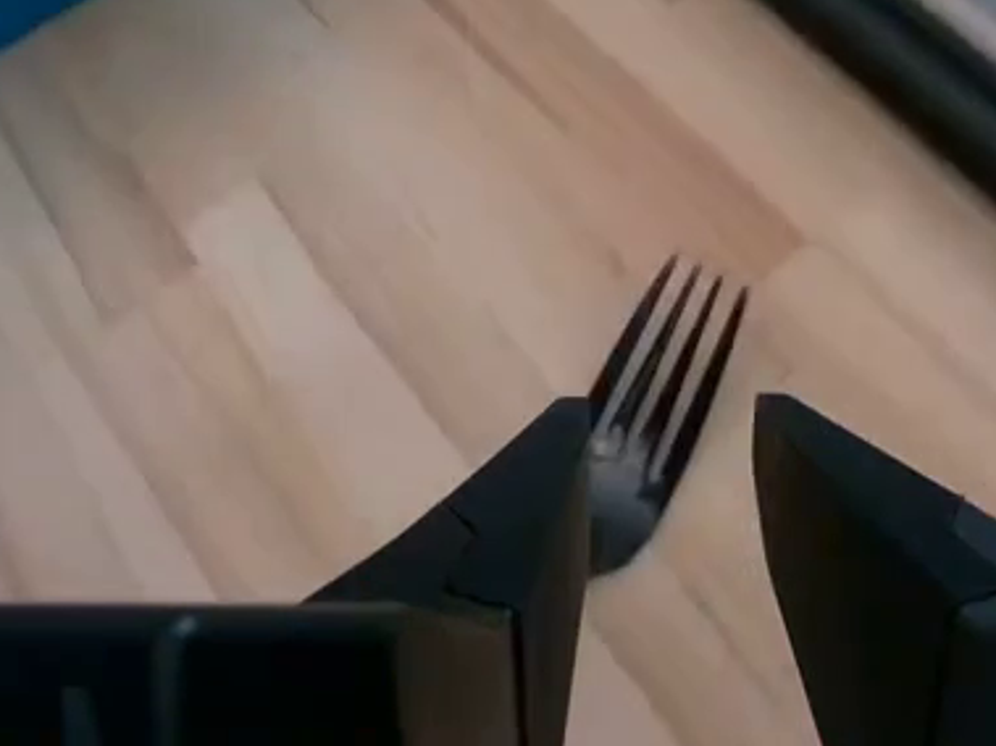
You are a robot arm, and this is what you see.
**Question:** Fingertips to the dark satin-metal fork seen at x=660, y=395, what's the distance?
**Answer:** It measures 78 mm.

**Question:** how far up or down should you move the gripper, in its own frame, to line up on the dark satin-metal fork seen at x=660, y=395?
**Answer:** Move 33 mm down.

